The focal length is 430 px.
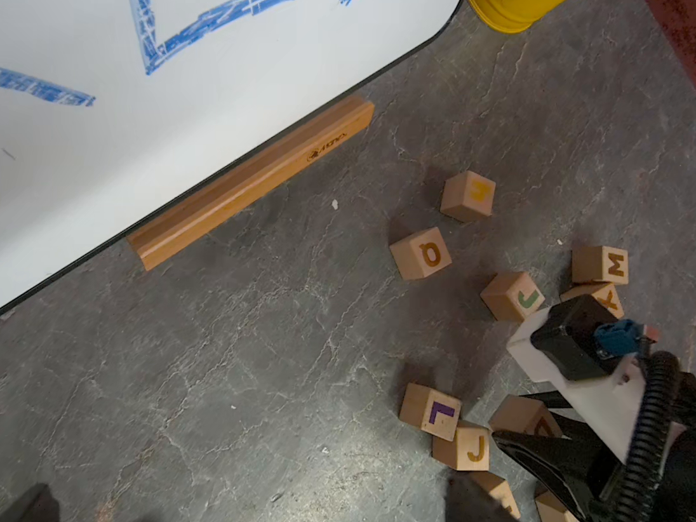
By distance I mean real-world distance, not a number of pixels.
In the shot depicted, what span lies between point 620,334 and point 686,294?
1.190ft

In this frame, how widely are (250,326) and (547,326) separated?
188 mm

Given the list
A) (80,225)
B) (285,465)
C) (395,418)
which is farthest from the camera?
(395,418)

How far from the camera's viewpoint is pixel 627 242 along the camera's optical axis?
509 mm

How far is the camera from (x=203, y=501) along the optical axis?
0.29 metres

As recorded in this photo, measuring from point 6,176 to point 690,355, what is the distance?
24.56 inches

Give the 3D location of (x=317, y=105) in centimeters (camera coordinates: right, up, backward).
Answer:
(-2.4, 10.1, -29.9)

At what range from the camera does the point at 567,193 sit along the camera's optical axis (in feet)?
1.57

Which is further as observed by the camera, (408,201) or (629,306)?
(629,306)

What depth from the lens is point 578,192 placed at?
486mm

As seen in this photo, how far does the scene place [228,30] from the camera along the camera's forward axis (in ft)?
0.63

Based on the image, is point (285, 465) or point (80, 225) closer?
point (80, 225)

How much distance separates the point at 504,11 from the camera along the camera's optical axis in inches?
17.30

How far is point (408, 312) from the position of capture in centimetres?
38.2

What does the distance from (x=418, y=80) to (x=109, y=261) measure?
0.31m

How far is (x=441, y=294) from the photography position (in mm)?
399

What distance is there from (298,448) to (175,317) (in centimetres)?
13.2

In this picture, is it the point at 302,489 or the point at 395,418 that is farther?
the point at 395,418

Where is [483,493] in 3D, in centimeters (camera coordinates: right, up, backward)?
(2.5, -4.3, -9.4)

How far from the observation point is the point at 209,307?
304 millimetres

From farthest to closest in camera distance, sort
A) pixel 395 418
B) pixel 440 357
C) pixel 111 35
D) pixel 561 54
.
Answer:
pixel 561 54
pixel 440 357
pixel 395 418
pixel 111 35

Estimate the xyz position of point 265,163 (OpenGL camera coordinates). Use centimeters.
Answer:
(-5.6, 6.0, -27.5)

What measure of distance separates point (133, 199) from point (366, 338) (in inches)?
8.38
